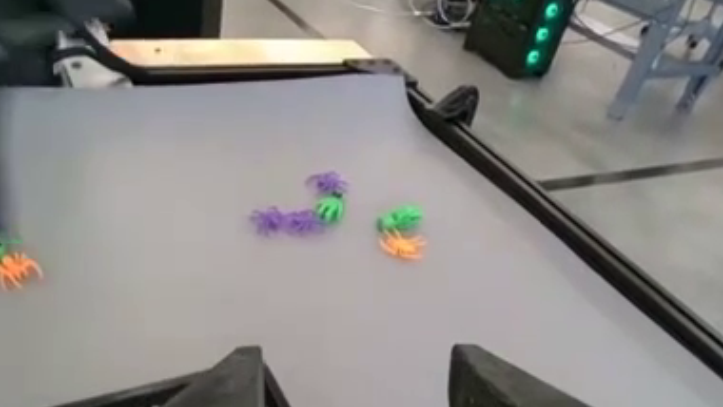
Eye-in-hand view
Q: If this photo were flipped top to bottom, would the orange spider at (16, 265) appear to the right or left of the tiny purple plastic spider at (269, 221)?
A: Left.
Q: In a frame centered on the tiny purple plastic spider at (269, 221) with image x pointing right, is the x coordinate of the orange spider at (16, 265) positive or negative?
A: Negative.
